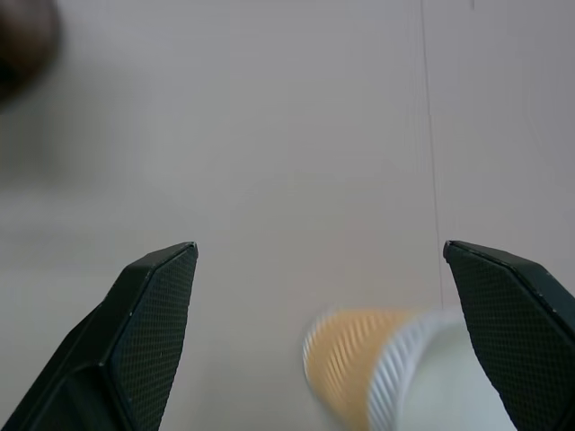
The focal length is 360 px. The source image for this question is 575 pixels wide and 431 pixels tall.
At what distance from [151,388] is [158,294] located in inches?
0.71

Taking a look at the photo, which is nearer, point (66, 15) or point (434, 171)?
point (66, 15)

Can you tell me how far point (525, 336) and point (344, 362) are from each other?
0.393ft

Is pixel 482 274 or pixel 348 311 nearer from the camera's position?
pixel 482 274

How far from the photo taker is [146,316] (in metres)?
0.068

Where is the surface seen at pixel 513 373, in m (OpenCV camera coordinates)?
(0.047, 0.033, 0.072)

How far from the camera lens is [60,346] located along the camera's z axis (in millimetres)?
61

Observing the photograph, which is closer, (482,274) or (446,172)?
(482,274)

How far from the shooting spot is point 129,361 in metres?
0.062

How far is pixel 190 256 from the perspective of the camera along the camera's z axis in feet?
0.316

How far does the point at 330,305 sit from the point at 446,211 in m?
0.124

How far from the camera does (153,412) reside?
69 mm

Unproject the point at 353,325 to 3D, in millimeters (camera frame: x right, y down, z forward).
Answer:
(38, 60, 193)

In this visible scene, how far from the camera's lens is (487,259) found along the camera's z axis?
0.082m

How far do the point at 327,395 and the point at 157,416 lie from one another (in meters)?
0.139

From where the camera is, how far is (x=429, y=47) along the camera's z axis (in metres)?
0.291

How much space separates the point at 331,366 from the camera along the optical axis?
0.185 m

